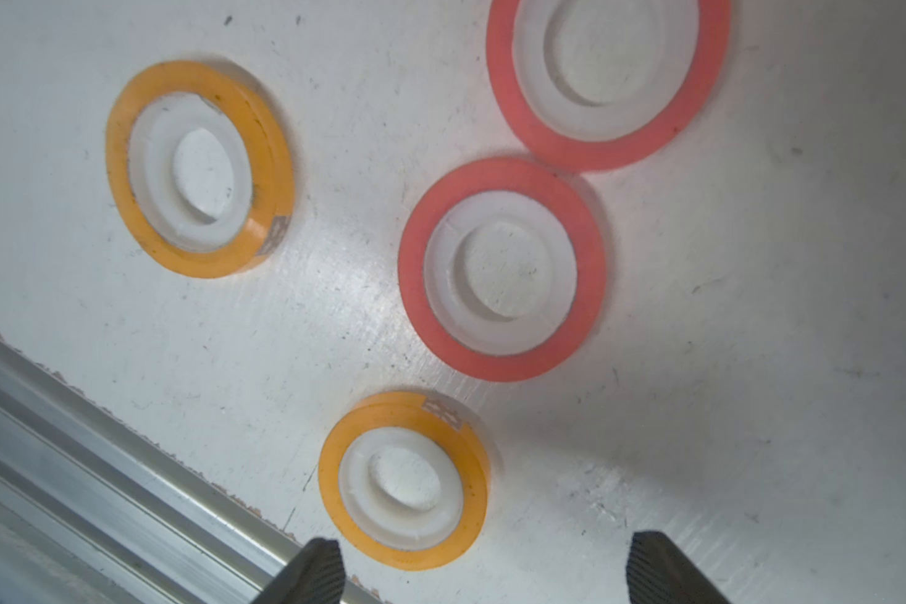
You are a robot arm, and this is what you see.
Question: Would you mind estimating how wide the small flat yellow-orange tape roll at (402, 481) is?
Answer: 5.3 centimeters

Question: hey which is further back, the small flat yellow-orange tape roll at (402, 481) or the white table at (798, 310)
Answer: the small flat yellow-orange tape roll

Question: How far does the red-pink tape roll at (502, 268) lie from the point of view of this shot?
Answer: 11.1 centimeters

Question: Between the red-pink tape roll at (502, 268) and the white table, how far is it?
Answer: 7.3 centimeters

